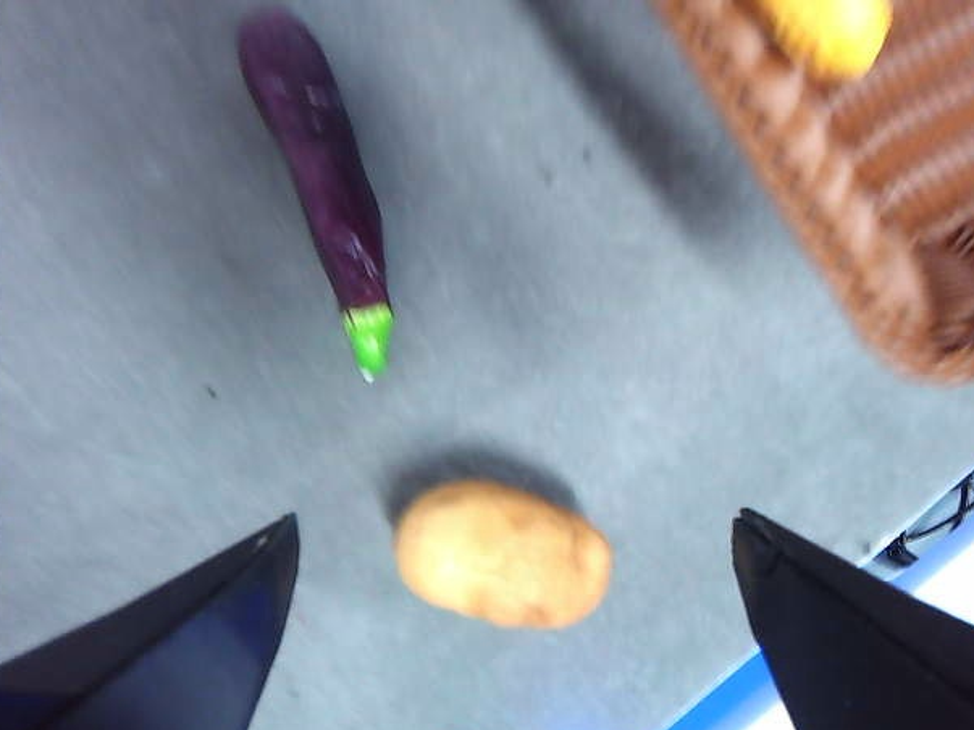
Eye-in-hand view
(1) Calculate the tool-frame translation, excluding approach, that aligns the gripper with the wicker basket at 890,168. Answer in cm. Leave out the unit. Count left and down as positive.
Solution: -15, -5
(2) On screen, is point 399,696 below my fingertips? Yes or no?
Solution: Yes
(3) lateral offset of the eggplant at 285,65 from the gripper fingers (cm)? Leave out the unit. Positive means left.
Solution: 10
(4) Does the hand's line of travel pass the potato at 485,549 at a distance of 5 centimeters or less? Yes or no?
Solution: No
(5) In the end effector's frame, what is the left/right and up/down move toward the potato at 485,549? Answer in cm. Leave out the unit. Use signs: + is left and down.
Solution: 1, 9
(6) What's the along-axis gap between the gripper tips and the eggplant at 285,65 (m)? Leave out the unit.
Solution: 0.23
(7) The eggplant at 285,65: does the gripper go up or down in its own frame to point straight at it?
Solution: up
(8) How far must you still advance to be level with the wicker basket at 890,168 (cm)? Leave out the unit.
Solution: 19
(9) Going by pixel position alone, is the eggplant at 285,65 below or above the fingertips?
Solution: Above
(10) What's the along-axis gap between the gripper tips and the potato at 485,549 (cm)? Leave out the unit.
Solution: 13
